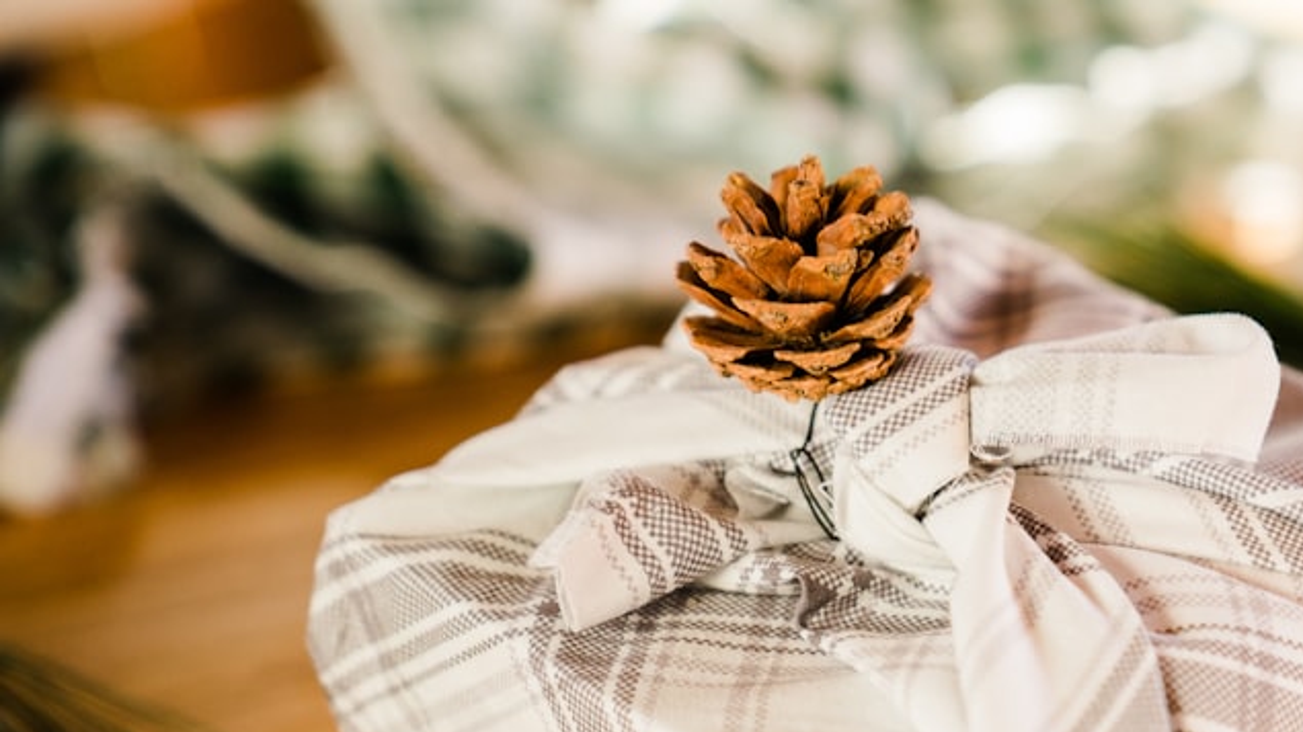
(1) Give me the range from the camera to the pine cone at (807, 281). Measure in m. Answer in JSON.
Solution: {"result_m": 0.456}
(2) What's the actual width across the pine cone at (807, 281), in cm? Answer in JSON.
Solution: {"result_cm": 4.2}
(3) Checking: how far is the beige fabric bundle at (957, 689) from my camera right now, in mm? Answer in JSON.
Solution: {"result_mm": 447}
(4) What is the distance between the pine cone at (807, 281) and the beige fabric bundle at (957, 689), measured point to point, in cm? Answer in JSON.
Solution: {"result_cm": 7.5}
